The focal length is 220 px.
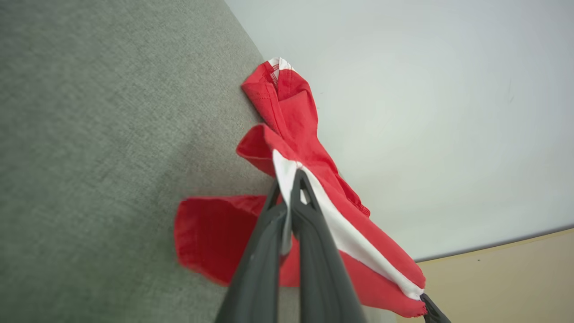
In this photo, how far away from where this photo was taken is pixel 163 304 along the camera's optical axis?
4.02 inches

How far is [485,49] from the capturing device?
0.38 meters

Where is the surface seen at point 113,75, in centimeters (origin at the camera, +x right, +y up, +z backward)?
(-8.5, 4.0, -10.5)

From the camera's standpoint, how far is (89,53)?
9.7cm

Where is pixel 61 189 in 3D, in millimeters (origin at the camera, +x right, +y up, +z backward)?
(-84, -12, -78)

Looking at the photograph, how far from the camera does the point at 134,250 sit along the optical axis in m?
0.10

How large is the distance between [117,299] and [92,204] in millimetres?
41

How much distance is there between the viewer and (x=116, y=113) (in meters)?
0.10

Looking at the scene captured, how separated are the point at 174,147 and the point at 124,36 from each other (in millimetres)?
66

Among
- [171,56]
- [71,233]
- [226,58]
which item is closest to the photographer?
[71,233]

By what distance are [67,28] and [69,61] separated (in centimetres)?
1.7

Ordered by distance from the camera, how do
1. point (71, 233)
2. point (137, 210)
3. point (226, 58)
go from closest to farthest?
point (71, 233)
point (137, 210)
point (226, 58)

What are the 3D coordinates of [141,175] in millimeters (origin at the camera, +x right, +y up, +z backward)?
(-71, -9, -106)

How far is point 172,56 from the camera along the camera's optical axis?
0.14m

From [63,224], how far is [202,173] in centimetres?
7.2

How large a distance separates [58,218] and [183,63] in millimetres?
118

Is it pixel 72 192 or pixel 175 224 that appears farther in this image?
pixel 175 224

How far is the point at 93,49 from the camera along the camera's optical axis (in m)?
0.10

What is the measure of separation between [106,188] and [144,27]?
10.1 centimetres

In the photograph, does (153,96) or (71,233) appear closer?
(71,233)

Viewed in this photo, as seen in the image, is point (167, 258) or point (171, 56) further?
point (171, 56)

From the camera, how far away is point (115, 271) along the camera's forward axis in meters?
0.09

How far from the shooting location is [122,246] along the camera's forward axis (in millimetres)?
92
